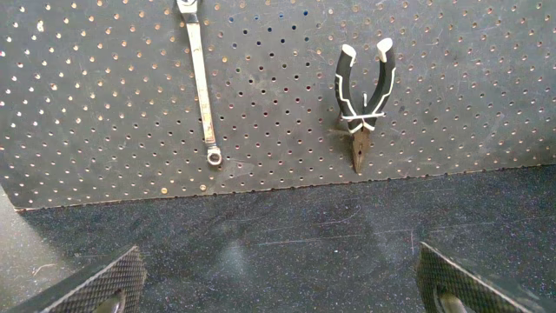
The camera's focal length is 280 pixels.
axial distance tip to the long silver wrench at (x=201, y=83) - 0.24 m.
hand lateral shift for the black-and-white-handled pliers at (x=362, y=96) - 0.09 m right.
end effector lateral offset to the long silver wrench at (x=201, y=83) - 0.10 m left.
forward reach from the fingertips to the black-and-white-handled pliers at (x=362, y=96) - 0.26 m.
